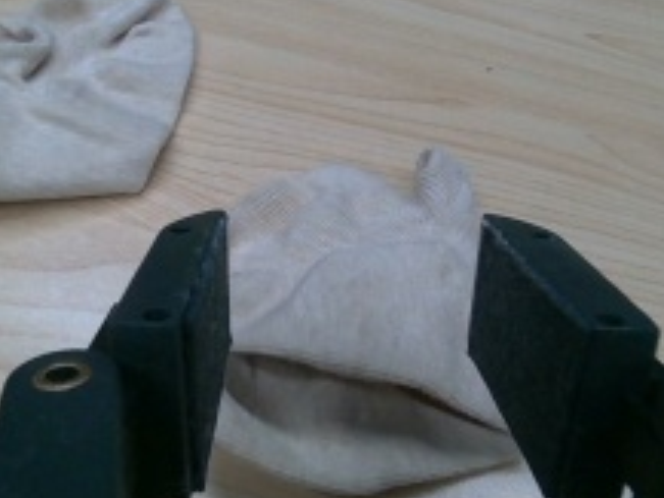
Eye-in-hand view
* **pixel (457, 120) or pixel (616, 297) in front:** pixel (616, 297)
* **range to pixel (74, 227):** 19 centimeters
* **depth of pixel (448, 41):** 26 centimeters
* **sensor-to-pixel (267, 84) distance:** 24 centimeters
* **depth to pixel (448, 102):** 24 centimeters
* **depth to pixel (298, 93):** 24 centimeters
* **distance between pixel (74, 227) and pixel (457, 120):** 13 centimeters
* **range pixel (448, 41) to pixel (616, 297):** 20 centimeters
